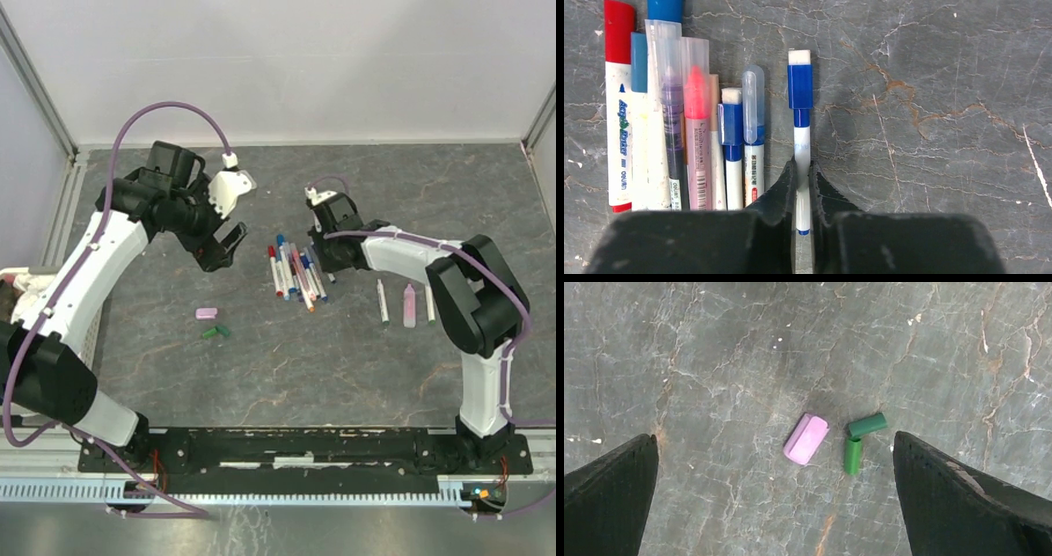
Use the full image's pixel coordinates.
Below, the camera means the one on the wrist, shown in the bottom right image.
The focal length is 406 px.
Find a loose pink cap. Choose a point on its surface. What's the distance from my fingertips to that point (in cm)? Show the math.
Where the fingertips would meet: pixel (773, 440), depth ≈ 14.9 cm
Loose pink cap: pixel (807, 438), depth ≈ 32.7 cm
Ahead = object depth - fingertip depth = 32.7 - 14.9 = 17.8 cm
Right of the fingertips ≈ 2.5 cm
Down from the fingertips ≈ 2.1 cm
Distance = sqrt(ahead^2 + right^2 + down^2) = sqrt(17.8^2 + 2.5^2 + 2.1^2) = 18.1 cm
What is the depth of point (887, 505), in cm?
35.5
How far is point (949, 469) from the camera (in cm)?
10.3
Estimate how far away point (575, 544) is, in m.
0.089
